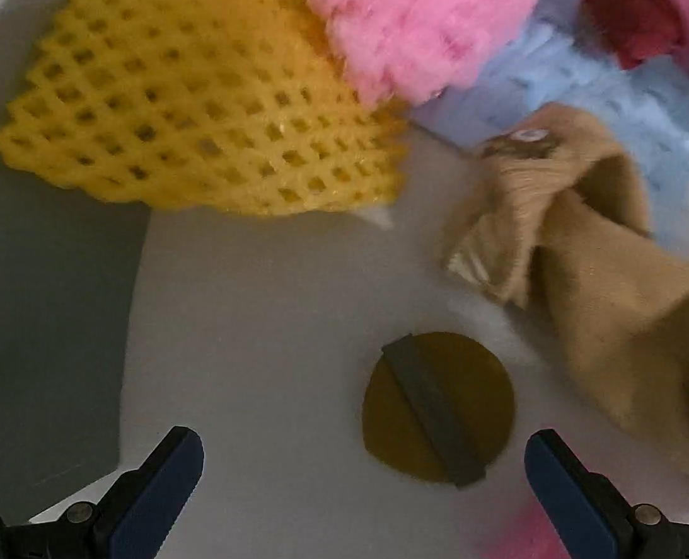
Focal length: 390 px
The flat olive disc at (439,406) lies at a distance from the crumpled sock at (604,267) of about 65 mm.
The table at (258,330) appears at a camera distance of 125 mm.
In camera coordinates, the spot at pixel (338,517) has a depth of 115 mm.
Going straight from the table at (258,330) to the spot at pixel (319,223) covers 40 mm.
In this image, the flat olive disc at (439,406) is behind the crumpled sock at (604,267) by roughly 35 mm.
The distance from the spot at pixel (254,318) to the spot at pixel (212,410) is 36 mm.
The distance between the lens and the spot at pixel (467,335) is 116 mm.
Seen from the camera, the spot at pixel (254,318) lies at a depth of 126 mm.
